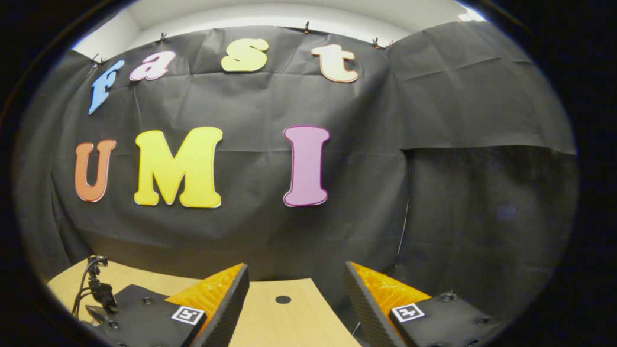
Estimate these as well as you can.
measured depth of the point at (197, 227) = 58.8 cm
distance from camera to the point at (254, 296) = 56.5 cm
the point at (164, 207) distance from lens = 55.3 cm
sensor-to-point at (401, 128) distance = 78.9 cm
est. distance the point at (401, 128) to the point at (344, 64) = 43.7 cm
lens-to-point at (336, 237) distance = 74.2 cm
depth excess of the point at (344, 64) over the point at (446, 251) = 22.5 cm
